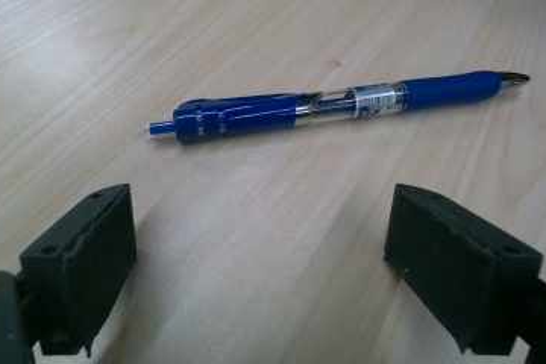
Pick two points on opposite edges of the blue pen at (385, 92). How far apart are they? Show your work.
Physical size ≈ 14.5 cm
Endpoints: (147, 127), (518, 74)
Size in the image = √((518 − 147)² + (127 − 74)²) = 375 px
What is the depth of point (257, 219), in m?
0.108
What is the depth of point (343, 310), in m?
0.095
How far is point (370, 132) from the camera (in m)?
0.126
